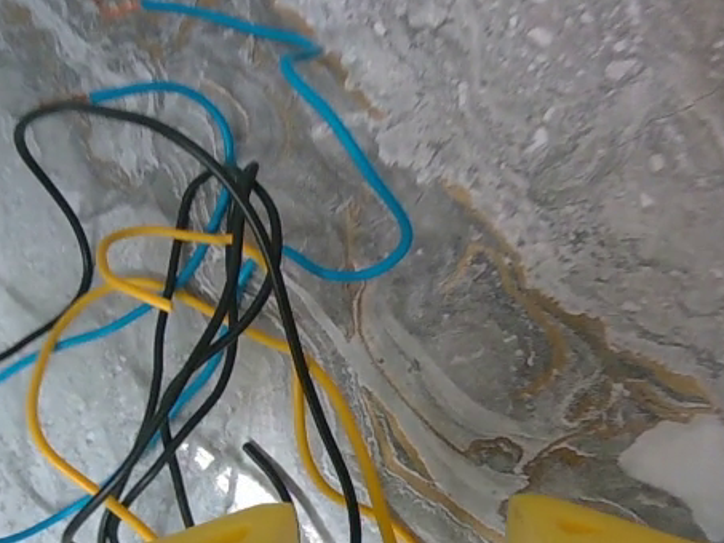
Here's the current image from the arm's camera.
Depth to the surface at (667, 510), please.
From the look of it, the surface at (667, 510) is 4.1 inches from the camera.
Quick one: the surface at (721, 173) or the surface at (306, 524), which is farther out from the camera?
Of the pair the surface at (306, 524) and the surface at (721, 173), the one farther out is the surface at (306, 524).
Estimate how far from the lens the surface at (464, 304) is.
The range from the camera to the surface at (464, 304) is 4.6 inches.
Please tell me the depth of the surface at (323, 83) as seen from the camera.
The surface at (323, 83) appears at a camera distance of 5.0 inches.
